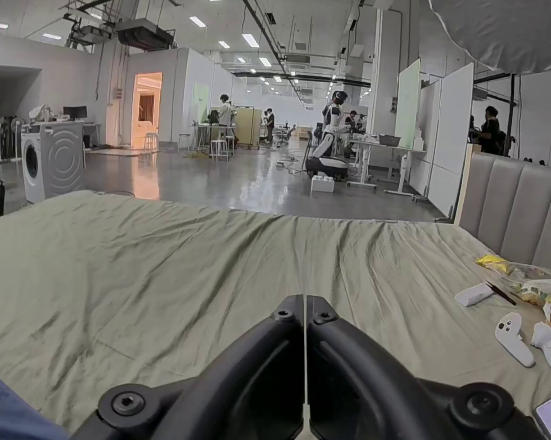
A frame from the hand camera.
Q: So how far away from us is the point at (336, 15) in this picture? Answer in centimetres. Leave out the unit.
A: 538.3
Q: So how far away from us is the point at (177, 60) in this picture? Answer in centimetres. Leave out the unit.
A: 603.4
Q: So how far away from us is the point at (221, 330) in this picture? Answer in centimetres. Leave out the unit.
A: 43.8
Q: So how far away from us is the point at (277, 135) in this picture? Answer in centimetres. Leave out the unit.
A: 681.9
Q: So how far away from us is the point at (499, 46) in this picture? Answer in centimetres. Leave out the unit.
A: 63.2
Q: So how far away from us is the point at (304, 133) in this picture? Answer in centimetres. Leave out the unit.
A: 665.8
